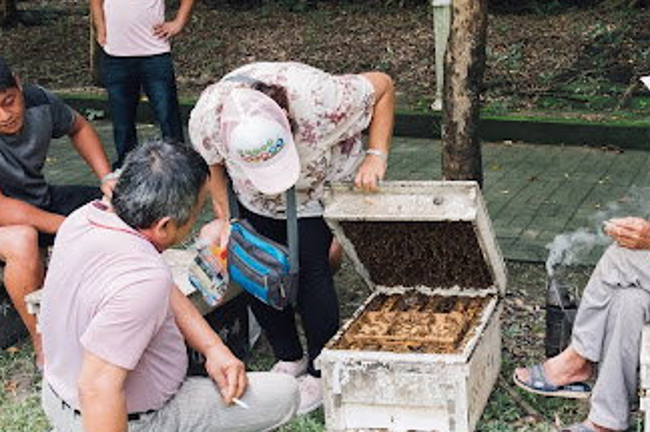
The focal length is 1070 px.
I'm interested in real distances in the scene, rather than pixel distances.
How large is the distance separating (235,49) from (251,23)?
133 cm

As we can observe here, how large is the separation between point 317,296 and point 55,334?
145 centimetres

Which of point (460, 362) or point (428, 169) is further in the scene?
point (428, 169)

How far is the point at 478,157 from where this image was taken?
5680 millimetres

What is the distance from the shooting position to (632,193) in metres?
7.79

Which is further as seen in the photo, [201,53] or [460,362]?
[201,53]

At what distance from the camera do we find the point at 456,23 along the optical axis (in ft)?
17.6

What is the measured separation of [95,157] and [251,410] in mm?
2231

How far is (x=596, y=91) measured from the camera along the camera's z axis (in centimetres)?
1059

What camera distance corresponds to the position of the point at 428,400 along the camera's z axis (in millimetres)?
3985

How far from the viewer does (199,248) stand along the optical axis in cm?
446

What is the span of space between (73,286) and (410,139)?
6.99 m

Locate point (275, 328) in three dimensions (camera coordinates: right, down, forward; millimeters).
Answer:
(-213, 490, 4713)

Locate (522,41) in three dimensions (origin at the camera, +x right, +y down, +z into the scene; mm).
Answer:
(2278, -2013, 12213)

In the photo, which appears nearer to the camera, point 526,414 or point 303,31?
point 526,414

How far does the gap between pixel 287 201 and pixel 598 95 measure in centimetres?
697

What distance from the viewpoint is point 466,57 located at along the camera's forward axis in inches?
214

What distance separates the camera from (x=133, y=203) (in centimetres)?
322

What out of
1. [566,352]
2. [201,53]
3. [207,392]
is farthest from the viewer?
[201,53]

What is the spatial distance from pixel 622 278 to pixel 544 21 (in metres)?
9.67

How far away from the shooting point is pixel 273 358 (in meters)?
5.13

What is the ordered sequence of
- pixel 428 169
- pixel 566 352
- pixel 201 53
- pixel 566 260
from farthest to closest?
1. pixel 201 53
2. pixel 428 169
3. pixel 566 260
4. pixel 566 352

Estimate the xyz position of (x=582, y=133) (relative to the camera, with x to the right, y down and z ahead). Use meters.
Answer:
(2.29, -0.73, 9.41)
